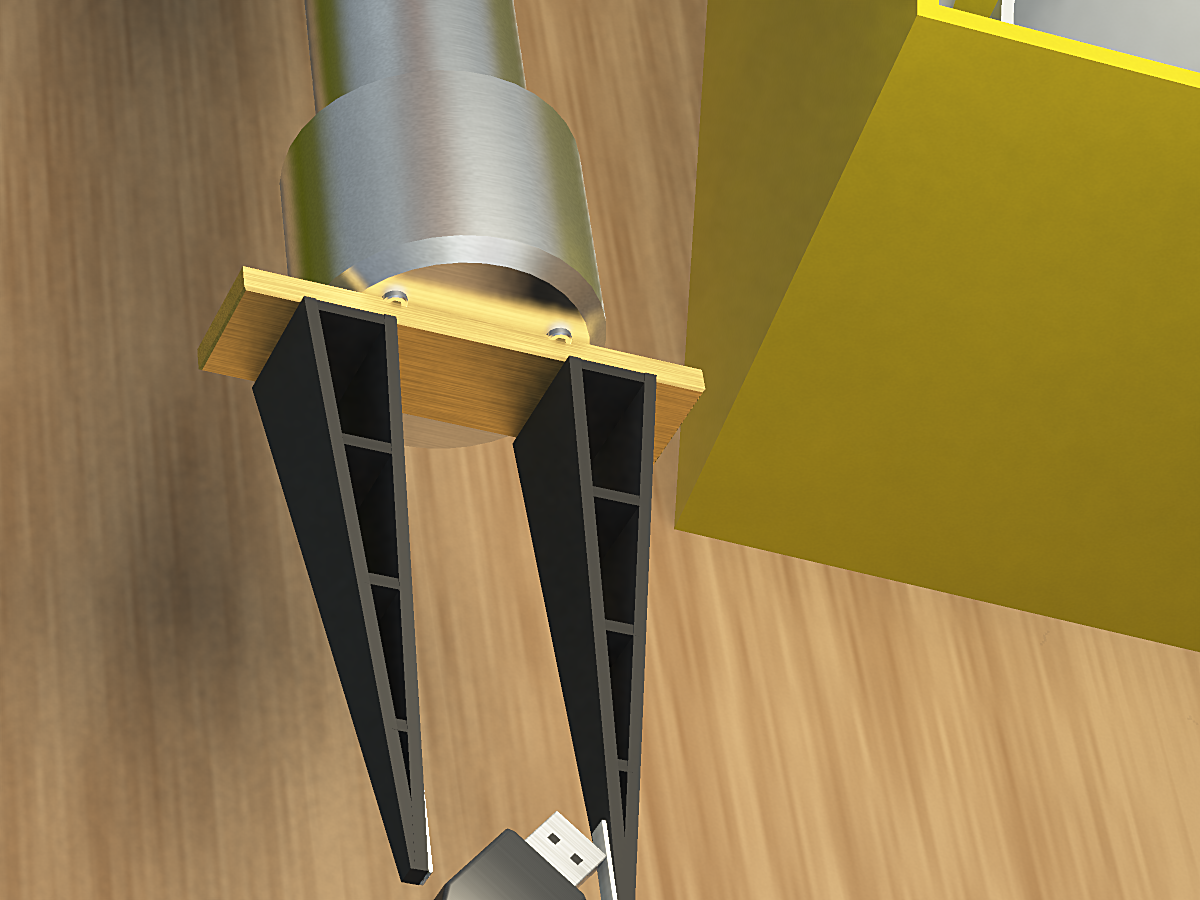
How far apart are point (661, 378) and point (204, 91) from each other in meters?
0.251

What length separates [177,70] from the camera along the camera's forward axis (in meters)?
0.984

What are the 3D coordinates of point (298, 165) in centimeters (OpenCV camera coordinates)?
(-5.9, -5.5, 77.7)

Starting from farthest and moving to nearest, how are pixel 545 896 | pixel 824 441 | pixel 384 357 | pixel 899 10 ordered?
pixel 824 441 → pixel 899 10 → pixel 384 357 → pixel 545 896

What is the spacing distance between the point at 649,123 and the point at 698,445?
123 mm

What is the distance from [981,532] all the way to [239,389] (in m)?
0.175

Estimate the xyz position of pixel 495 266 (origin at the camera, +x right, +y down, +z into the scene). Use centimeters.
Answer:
(-2.0, -3.4, 74.6)

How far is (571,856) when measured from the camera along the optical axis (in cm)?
69.2

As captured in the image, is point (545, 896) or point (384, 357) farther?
point (384, 357)

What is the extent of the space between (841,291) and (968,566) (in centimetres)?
9.7

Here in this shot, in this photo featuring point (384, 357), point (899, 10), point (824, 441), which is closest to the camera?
point (384, 357)

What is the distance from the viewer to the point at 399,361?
754 millimetres

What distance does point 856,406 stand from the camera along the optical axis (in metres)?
0.898

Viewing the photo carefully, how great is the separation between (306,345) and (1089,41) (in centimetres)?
31.1

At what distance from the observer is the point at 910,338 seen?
0.880 meters

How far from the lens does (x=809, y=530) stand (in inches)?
36.64

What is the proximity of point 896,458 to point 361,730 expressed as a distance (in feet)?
0.800

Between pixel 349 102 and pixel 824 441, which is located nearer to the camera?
pixel 349 102

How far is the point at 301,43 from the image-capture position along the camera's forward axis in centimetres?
100.2

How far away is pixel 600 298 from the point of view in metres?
0.764

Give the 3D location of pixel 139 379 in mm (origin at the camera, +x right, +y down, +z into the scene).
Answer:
(-106, -16, 916)

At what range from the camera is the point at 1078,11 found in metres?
0.970
